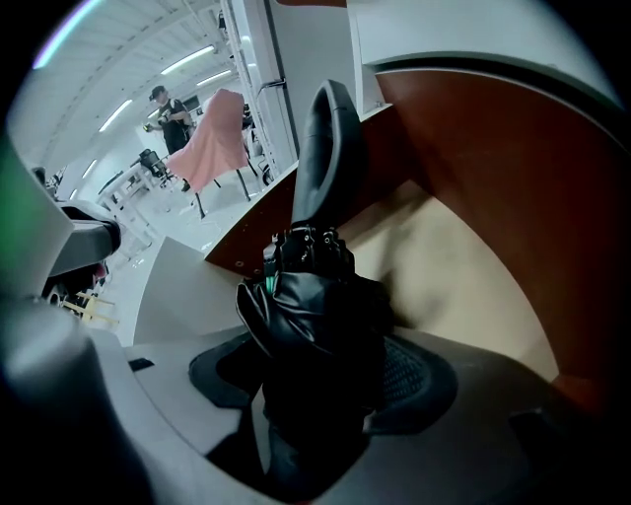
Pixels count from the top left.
Out of the surface at (419,158) and the surface at (243,174), which one is the farther away?
the surface at (243,174)
Distance of the surface at (417,254) from the lens?
13.4 centimeters
How far away does the pink cloth located at (222,138) sit from the point where this was shot?
82.5 centimeters
What depth would a depth sensor at the camera report for the surface at (429,210)?
14.0 centimeters
Looking at this photo, is the surface at (214,218) or the surface at (412,262) farther from where the picture was taken?
the surface at (214,218)
